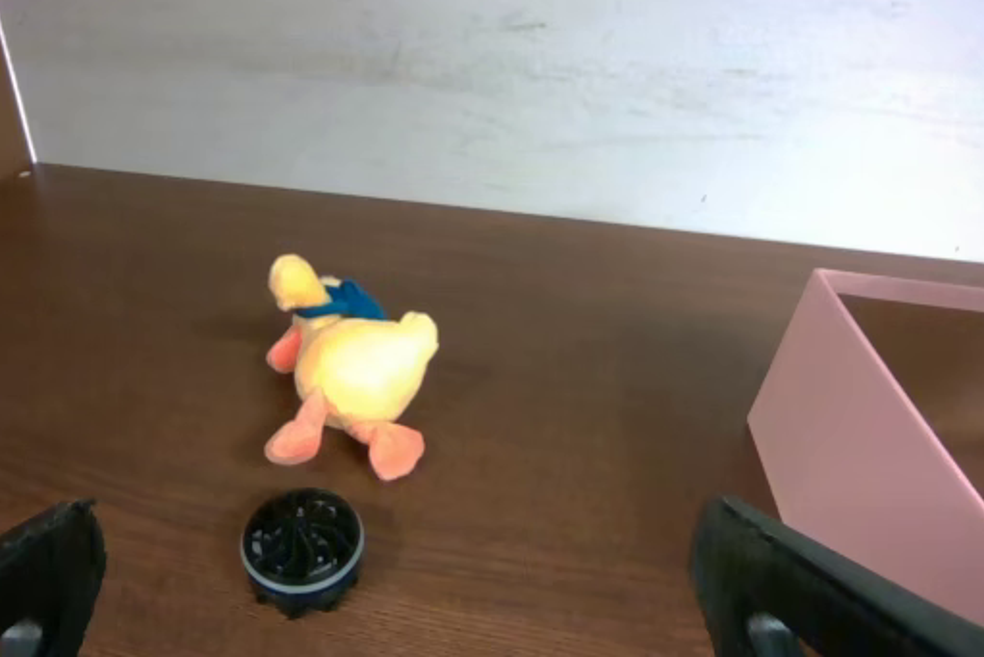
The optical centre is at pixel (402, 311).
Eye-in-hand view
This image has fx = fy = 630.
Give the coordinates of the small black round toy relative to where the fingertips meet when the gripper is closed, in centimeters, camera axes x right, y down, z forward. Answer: [-4.0, 6.2, 16.4]
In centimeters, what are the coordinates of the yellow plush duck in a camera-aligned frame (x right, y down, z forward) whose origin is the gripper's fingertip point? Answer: [-2.4, -1.1, 22.8]
